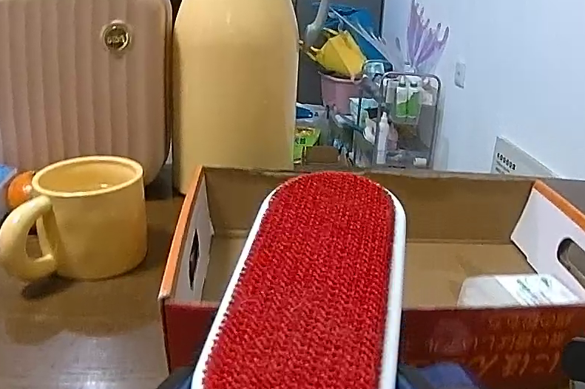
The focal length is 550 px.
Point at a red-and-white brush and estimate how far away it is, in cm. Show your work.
Pixel: (293, 378)
Edge pixels: (206, 340), (396, 358)
Size in the image = sqrt((396 - 206)**2 + (358 - 340)**2) = 191 px
Real size ~ 5.0 cm
Depth = focal length * real size / size in the image = 550 * 5.0 / 191 = 14.4 cm
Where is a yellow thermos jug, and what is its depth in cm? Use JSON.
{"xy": [235, 38], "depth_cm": 52.9}
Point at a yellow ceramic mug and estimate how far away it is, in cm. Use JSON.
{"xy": [87, 212], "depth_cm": 40.5}
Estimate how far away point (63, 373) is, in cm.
32.7
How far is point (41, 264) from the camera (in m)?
0.41
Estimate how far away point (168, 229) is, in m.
0.53
